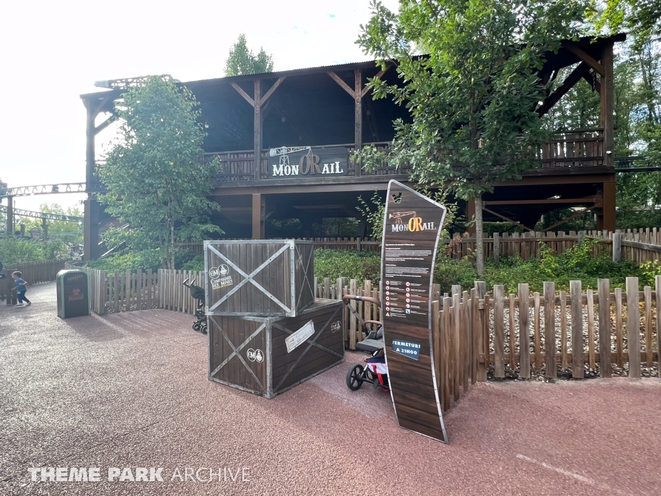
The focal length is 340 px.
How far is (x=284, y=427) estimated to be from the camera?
12.0ft

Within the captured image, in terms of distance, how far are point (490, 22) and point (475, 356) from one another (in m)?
7.56

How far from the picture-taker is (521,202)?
1255 cm

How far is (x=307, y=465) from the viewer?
118 inches

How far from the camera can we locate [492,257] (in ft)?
36.6

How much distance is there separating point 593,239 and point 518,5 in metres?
6.83

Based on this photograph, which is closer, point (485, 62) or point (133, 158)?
point (485, 62)

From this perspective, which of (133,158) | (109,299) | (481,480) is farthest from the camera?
(133,158)

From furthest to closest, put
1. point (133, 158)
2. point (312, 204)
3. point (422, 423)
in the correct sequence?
point (312, 204), point (133, 158), point (422, 423)

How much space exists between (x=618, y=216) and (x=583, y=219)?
2.50 meters

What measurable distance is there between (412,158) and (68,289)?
10090mm

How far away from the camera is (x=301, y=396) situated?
14.6 feet

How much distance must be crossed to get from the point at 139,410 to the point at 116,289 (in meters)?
7.20

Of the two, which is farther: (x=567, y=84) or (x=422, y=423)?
(x=567, y=84)

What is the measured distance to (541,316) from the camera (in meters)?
6.79

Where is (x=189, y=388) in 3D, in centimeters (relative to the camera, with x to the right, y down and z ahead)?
(-196, 196, 478)

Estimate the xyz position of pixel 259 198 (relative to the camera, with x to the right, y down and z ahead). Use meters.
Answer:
(-2.82, -1.97, 13.68)

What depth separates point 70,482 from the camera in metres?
2.82

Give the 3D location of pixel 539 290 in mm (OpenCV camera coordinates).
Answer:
(4860, 984, 7984)

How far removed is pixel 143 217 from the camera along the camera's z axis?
12266mm

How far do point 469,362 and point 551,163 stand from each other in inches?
378

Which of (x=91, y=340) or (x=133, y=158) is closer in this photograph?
(x=91, y=340)

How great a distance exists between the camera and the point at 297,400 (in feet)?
14.3
